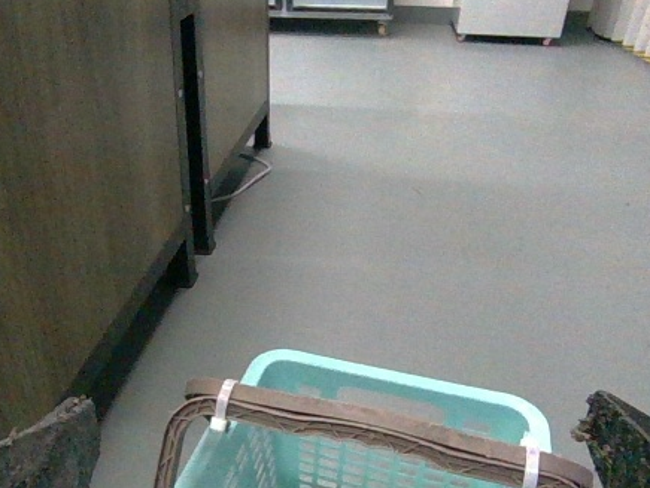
Q1. Find the distance between the surface at (x=288, y=330) and the camera. Tell me briefly.
A1. The surface at (x=288, y=330) sits 893 mm from the camera.

Q2. How far does the surface at (x=84, y=209) lie from the point of view of this shot? Tell me briefly.
A2. The depth at the surface at (x=84, y=209) is 650 mm.

Q3. What's the depth of the surface at (x=215, y=215) in this frame? Answer in a sentence.
A3. From the viewpoint of this photo, the surface at (x=215, y=215) is 1217 mm away.

Q4. Determine the distance from the surface at (x=84, y=209) to the surface at (x=278, y=461). Answer in a sentence.
A4. The distance from the surface at (x=84, y=209) to the surface at (x=278, y=461) is 349 mm.

Q5. Let me know the depth of the surface at (x=278, y=461). Answer in a sentence.
A5. The surface at (x=278, y=461) has a depth from the camera of 609 mm.

Q6. Which sits further from the lens, the surface at (x=39, y=285) or the surface at (x=118, y=139)? Answer in a sentence.
A6. Between the surface at (x=118, y=139) and the surface at (x=39, y=285), the object deeper in the scene is the surface at (x=118, y=139).

Q7. How far is the surface at (x=145, y=32) from me, looking through this camera? Answer in a sentence.
A7. Looking through the camera, the surface at (x=145, y=32) is about 802 mm away.

